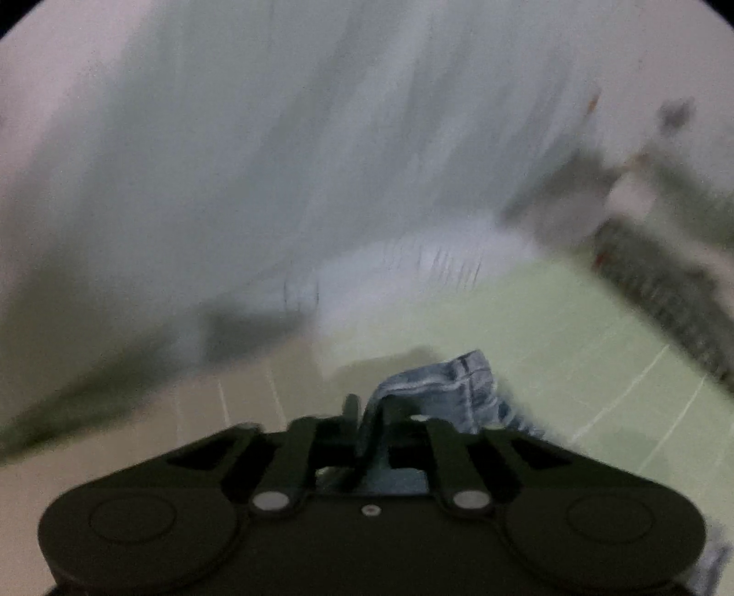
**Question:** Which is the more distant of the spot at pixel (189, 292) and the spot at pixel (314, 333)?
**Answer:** That's the spot at pixel (314, 333).

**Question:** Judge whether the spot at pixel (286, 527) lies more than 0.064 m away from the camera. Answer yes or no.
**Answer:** no

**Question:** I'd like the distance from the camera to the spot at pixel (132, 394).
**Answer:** 0.216 m or so.

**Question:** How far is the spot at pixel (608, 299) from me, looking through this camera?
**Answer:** Depth: 0.267 m.

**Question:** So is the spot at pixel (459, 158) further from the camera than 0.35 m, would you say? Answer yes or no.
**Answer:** no

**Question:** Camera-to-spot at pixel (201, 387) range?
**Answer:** Roughly 0.234 m.

